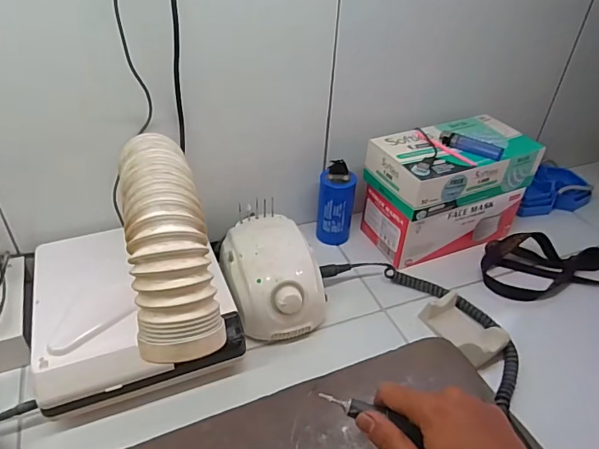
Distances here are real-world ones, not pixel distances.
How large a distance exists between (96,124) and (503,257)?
55.0 centimetres

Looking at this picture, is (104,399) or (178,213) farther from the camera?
(104,399)

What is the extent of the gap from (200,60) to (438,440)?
1.556 feet

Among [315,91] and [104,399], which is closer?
[104,399]

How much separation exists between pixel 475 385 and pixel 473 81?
0.497 metres

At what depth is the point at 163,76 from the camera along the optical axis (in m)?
0.496

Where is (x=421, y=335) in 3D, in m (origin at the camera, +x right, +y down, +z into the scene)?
(0.143, 0.130, 0.538)

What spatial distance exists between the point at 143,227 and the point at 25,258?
12.68 inches

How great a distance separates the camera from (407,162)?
56.3cm

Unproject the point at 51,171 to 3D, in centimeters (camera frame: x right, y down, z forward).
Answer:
(-28.5, -6.0, 52.5)

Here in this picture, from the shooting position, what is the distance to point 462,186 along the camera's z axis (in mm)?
575

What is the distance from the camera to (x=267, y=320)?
503 millimetres

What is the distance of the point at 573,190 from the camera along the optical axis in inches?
29.39

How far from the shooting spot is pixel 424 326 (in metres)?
0.552

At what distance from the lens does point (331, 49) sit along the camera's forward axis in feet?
1.843

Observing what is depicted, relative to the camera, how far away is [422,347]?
0.525m

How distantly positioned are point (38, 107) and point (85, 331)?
0.806 ft

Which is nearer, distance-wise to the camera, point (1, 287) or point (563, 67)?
point (1, 287)

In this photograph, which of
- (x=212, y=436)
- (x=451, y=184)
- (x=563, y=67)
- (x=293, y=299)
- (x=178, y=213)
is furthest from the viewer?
(x=563, y=67)

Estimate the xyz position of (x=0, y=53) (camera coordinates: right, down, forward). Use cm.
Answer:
(-29.6, -16.9, 45.3)

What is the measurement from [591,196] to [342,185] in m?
0.456

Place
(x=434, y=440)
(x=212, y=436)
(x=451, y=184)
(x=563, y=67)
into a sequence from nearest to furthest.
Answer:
(x=434, y=440), (x=212, y=436), (x=451, y=184), (x=563, y=67)

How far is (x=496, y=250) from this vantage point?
641 millimetres
